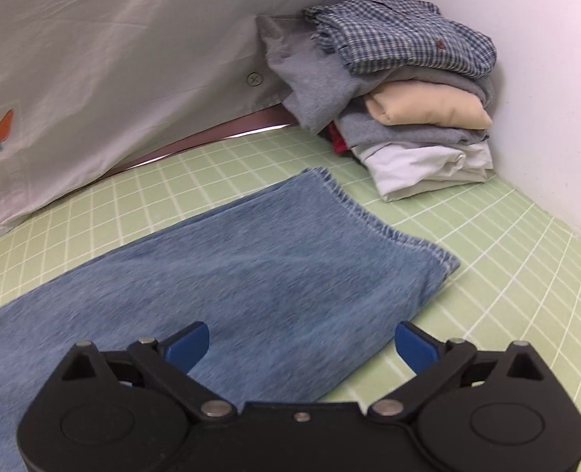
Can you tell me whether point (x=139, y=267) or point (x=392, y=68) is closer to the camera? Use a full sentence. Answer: Out of point (x=139, y=267) and point (x=392, y=68), closest to the camera is point (x=139, y=267).
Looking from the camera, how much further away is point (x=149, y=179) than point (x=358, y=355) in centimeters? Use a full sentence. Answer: Point (x=149, y=179) is farther from the camera than point (x=358, y=355) by 20.5 centimetres.
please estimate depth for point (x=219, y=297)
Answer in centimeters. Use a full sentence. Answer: Along the camera's viewing axis, point (x=219, y=297) is 21.5 centimetres out.
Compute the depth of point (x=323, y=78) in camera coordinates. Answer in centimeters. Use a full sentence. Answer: The photo places point (x=323, y=78) at a depth of 34.2 centimetres.
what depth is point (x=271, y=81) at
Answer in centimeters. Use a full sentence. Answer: Point (x=271, y=81) lies at roughly 47.2 centimetres from the camera.
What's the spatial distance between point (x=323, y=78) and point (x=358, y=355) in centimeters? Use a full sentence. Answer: Taking depth into account, point (x=323, y=78) and point (x=358, y=355) are 32.9 centimetres apart.
